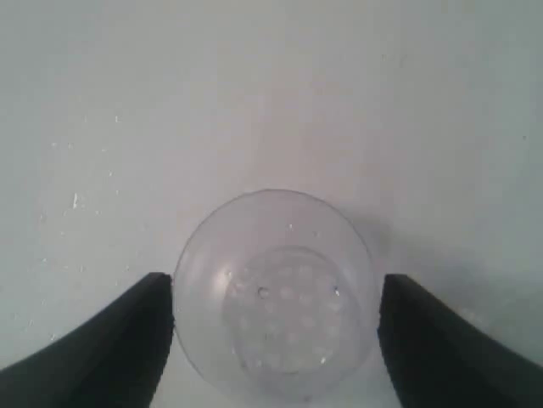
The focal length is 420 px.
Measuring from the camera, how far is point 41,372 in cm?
6.9

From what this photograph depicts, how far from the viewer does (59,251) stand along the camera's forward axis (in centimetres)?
19.9

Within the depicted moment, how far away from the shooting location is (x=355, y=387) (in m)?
0.199

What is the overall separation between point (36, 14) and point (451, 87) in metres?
0.217

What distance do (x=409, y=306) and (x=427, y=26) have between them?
0.184 meters

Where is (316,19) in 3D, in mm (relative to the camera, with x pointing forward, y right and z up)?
(224, 25, 88)

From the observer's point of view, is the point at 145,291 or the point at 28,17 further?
the point at 28,17

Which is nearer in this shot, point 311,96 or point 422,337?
point 422,337

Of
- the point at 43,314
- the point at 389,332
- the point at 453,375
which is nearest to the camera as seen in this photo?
the point at 453,375

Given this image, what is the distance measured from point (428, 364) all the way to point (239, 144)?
0.146 meters

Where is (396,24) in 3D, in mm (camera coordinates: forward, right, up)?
(229, 69, 87)

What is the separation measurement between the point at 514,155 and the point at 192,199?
0.173 meters

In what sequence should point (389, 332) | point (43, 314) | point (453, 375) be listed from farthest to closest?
point (43, 314) → point (389, 332) → point (453, 375)

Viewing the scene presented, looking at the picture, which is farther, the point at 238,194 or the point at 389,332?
the point at 238,194

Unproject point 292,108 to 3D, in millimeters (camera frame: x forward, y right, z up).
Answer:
(218, 12, 40)

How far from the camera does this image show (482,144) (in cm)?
22.8

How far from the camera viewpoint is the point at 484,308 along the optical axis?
0.706 ft

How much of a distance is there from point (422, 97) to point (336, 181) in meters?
0.068

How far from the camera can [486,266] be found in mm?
218

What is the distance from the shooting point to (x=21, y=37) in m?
0.205

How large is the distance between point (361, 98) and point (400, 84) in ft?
0.077

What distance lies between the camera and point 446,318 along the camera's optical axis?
0.092 metres

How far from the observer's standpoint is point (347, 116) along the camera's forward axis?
0.221 metres
